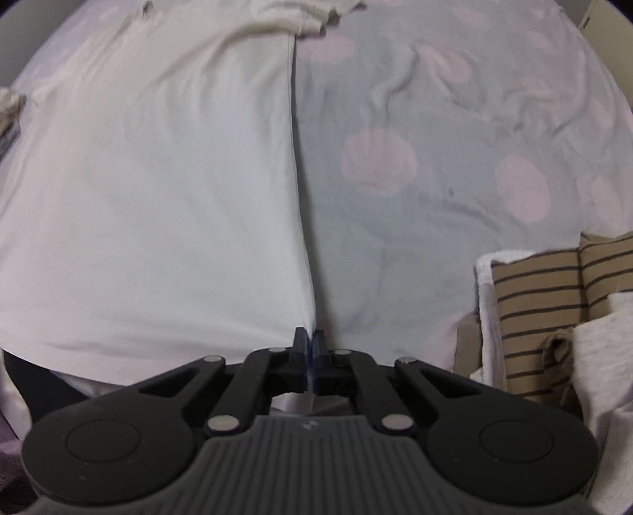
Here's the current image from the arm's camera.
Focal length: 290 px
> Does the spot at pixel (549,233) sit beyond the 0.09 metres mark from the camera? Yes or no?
yes
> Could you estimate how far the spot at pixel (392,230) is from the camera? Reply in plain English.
The z-distance from the camera to the spot at pixel (392,230) is 0.233 metres.
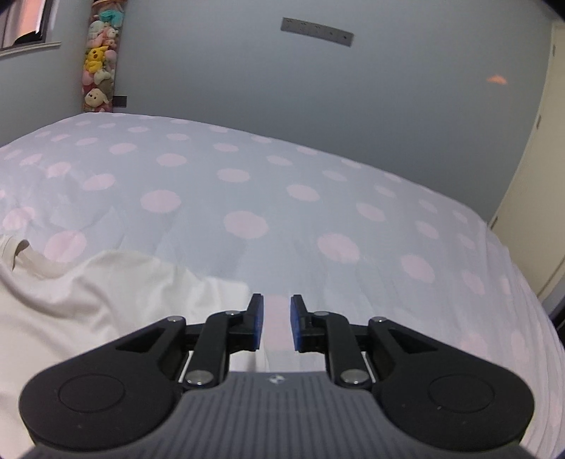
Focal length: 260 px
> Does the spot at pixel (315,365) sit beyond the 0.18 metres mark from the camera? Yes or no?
yes
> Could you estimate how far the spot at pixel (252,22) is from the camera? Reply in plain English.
The z-distance from the camera to the spot at pixel (252,22) is 1.258 metres.
